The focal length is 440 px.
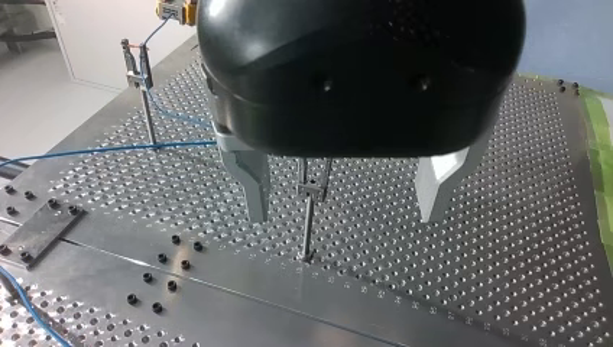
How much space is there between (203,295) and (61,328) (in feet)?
0.467

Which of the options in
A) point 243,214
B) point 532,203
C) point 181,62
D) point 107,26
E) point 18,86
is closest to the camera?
point 243,214

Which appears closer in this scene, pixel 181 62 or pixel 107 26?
pixel 181 62

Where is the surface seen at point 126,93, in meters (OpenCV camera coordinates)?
(-0.325, -0.159, 0.780)

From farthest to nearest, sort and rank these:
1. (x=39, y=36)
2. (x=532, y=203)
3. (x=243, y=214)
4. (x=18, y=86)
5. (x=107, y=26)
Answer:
(x=39, y=36), (x=18, y=86), (x=107, y=26), (x=532, y=203), (x=243, y=214)

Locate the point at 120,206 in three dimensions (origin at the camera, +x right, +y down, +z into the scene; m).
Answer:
(-0.249, 0.030, 0.581)

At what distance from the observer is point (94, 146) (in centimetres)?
66.6

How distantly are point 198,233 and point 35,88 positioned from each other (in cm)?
189.0

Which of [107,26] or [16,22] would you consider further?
[16,22]

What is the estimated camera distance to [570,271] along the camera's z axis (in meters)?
0.558

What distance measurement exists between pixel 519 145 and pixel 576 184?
4.33 inches

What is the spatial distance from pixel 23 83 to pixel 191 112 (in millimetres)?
1730

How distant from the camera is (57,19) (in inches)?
72.37

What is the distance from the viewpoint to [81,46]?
1900 mm

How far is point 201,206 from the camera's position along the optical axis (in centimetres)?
59.2

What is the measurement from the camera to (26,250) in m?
0.511

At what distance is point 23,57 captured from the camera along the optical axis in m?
2.199

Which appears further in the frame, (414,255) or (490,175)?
(490,175)

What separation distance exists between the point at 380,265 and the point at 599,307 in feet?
0.851

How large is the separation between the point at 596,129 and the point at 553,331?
489 millimetres

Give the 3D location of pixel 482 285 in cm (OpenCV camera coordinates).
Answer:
(20.7, 12.3, 53.1)

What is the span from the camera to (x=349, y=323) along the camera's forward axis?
0.479 metres

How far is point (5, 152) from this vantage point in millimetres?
1687
